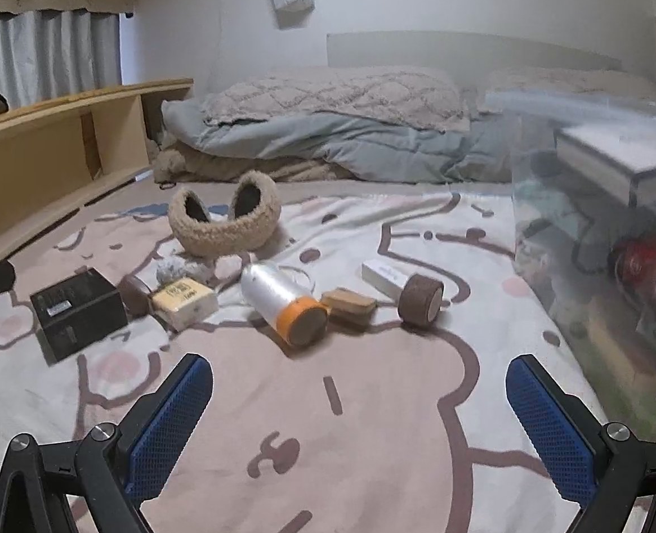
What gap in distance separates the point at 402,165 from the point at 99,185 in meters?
0.889

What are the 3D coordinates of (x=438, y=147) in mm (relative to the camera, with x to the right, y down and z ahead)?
(235, -258, 692)

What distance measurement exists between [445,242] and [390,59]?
0.925 metres

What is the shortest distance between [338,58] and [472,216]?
3.048 feet

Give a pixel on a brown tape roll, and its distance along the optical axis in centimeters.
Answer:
[420,299], 27.2 centimeters

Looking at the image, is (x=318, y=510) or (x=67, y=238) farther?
(x=67, y=238)

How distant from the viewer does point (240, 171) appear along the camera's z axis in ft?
2.748

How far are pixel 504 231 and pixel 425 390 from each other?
27.3cm

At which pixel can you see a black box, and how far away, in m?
(77, 312), 0.281 m

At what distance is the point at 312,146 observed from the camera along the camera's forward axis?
0.771 metres

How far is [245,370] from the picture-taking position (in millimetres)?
258

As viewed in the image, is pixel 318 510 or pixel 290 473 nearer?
pixel 318 510

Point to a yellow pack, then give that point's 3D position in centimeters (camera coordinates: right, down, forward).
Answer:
(184, 302), at (-13.8, 3.5, 31.3)

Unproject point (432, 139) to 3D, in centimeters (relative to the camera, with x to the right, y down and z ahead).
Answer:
(22.4, -27.7, 69.9)

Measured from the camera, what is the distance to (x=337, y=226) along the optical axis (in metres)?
0.448

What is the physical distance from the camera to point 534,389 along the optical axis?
0.083 m

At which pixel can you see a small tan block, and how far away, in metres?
(350, 304), 0.283 metres

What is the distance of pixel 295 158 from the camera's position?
2.620 feet

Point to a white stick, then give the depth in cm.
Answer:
(384, 274), 33.5 cm

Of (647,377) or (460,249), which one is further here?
(460,249)

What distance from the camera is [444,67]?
1006mm

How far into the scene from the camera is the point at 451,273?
1.161 feet
